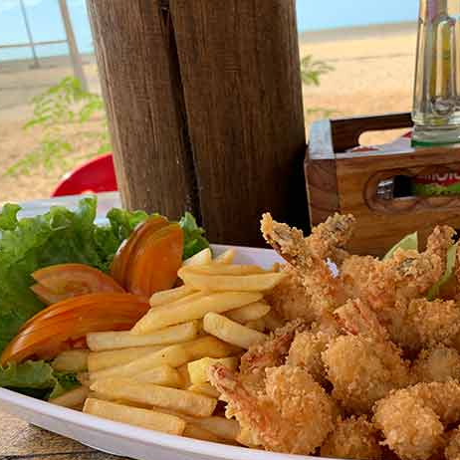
Could you tell me the width of the breaded shrimp at (279, 408)? Reply in plain English. Approximately 3.9 centimetres.
Can you estimate how far the tomato slice at (73, 324) is from the breaded shrimp at (279, 408)? Reply in plain English. Somewhere around 15.2 centimetres.
Which is more close to camera, the tomato slice at (73, 324) or the breaded shrimp at (279, 408)? Reply in plain English. The breaded shrimp is nearer.
